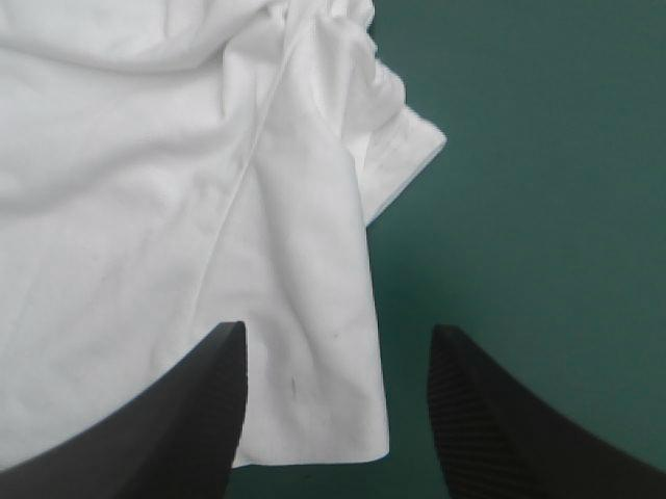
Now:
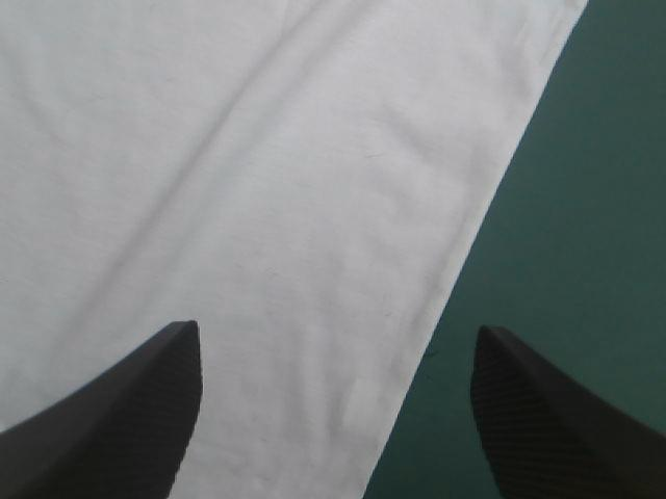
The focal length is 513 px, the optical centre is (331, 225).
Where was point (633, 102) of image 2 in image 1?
[523, 197]
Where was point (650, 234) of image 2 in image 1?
[553, 319]
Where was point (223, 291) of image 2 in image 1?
hidden
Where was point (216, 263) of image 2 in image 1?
hidden
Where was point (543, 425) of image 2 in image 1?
on the gripper
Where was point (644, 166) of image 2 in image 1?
[540, 256]
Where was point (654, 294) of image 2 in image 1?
[562, 376]
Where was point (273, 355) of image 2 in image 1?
hidden
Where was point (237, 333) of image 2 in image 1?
hidden
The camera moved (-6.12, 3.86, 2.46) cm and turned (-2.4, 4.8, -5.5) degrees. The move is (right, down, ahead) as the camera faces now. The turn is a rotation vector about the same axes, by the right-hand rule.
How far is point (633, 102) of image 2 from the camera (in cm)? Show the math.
In image 1: (523, 197)
Lens distortion: small
Corrected for the turn = (523, 197) rotated by (2.4, -4.8, 5.5) degrees = (479, 193)
Disparity in x = 479 − 633 = -154 px
Pixels from centre = 479 − 331 = 148 px
Depth = (focal length × move right − pixels from centre × move ahead) / disparity = (513 × (-6.12) − 148 × 2.46) / (-154) = (-3139.56 − 364.08) / (-154) = -3503.64 / (-154) = 22.8 cm
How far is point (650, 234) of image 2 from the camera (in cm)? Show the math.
In image 1: (553, 319)
Lens distortion: small
Corrected for the turn = (553, 319) rotated by (2.4, -4.8, 5.5) degrees = (494, 312)
Disparity in x = 494 − 650 = -156 px
Pixels from centre = 494 − 331 = 163 px
Depth = (focal length × move right − pixels from centre × move ahead) / disparity = (513 × (-6.12) − 163 × 2.46) / (-156) = (-3139.56 − 400.98) / (-156) = -3540.54 / (-156) = 22.7 cm
